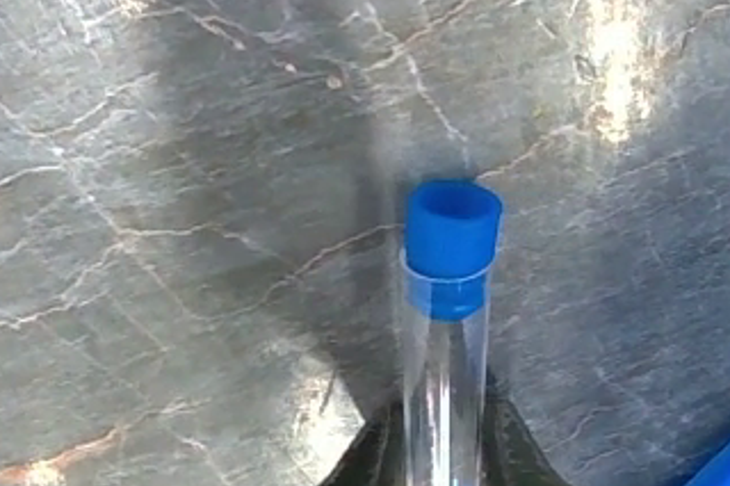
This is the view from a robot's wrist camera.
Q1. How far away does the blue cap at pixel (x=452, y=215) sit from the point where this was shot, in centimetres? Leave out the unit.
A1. 11.8

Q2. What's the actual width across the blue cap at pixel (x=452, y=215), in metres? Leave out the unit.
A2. 0.012

